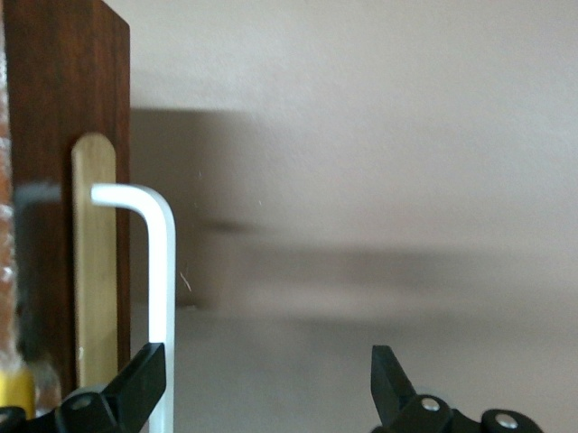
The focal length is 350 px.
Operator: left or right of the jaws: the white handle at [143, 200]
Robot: left
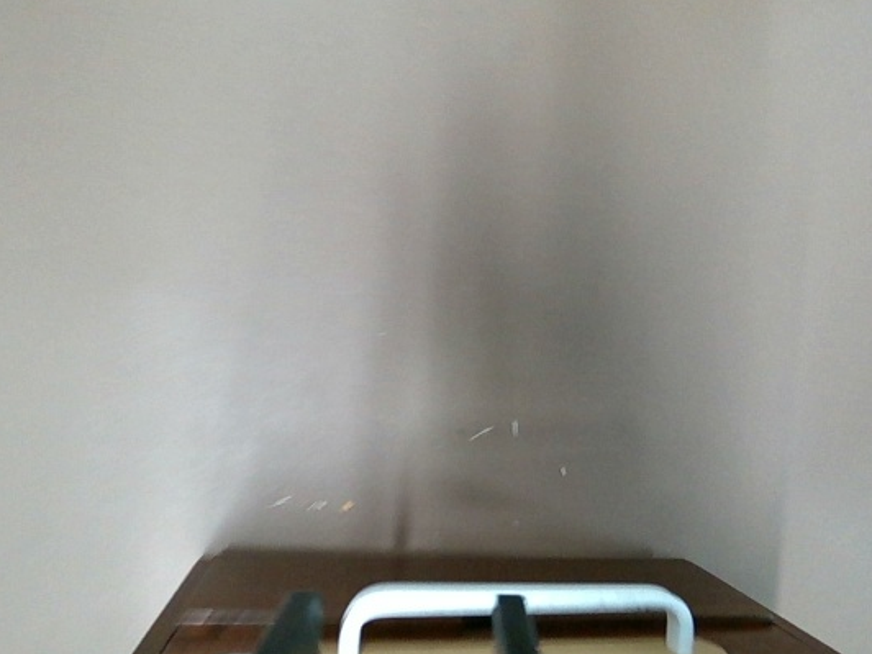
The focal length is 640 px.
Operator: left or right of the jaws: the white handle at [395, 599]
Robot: left
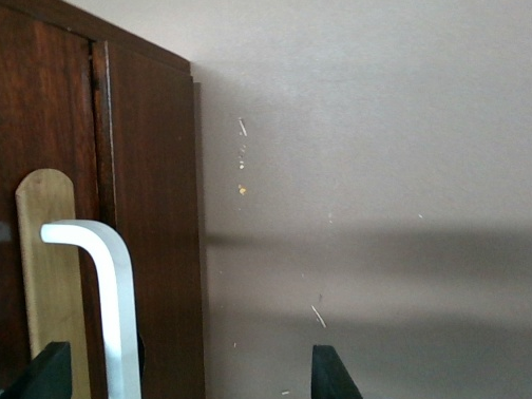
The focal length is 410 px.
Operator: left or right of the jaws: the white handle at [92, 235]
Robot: left
